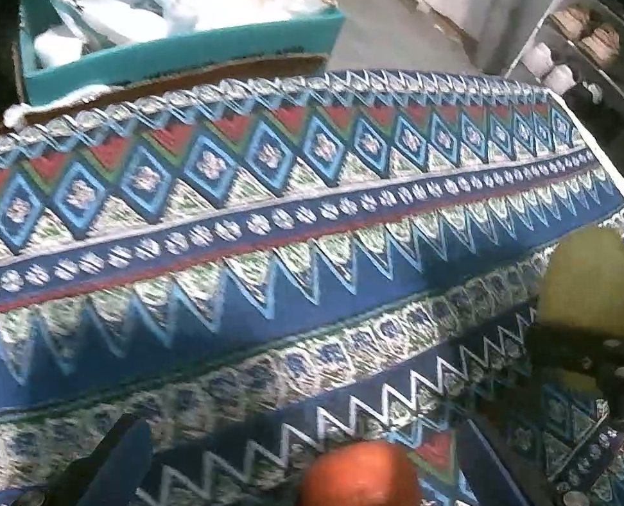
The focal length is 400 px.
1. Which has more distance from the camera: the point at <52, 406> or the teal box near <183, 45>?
teal box near <183, 45>
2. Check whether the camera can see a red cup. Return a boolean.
False
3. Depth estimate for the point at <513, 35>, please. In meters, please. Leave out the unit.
1.104
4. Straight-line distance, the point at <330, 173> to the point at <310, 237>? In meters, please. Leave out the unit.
0.048
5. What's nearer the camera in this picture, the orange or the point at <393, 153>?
orange
